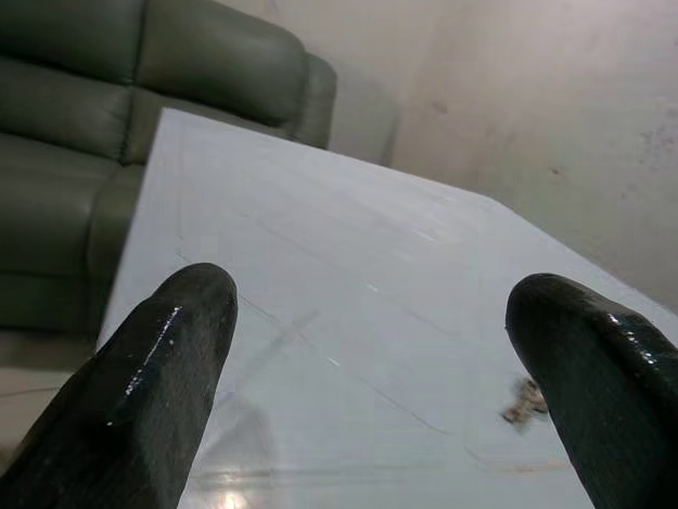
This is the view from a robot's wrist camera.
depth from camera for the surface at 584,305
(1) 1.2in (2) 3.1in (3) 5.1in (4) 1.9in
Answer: 2
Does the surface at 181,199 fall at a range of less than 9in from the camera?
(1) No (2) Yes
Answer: 1
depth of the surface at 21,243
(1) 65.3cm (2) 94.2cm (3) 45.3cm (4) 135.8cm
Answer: 2
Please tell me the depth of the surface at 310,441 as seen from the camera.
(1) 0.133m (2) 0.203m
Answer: 2
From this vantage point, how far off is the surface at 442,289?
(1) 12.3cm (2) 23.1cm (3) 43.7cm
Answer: 3
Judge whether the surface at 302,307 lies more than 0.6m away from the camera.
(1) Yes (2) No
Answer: 2
